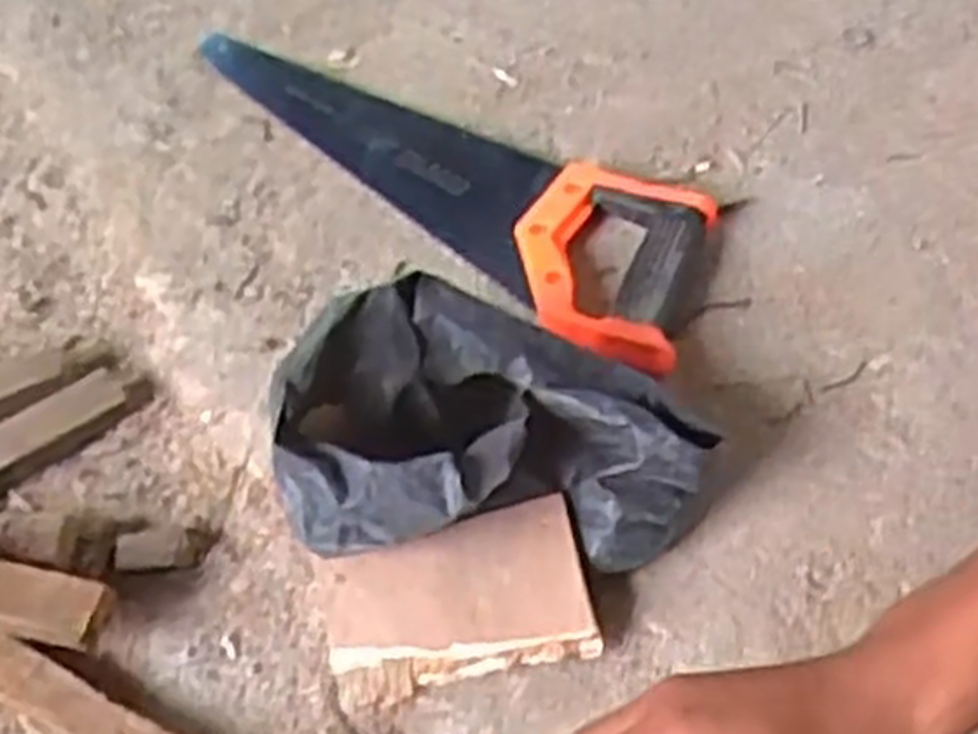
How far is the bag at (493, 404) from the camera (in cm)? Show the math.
Opposite edges: (271, 406), (718, 435)
True size: about 22.2 cm
Apparent size = sqrt((718 - 271)^2 + (435 - 406)^2) = 448 px
Focal length: about 1230 px
Depth = focal length * true size / apparent size = 1230 * 22.2 / 448 = 61.0 cm
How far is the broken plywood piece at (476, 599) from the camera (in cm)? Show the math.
Opposite edges: (324, 641), (587, 575)
True size: about 13.4 cm
Apparent size = sqrt((587 - 324)^2 + (641 - 575)^2) = 271 px
Depth = focal length * true size / apparent size = 1230 * 13.4 / 271 = 60.8 cm
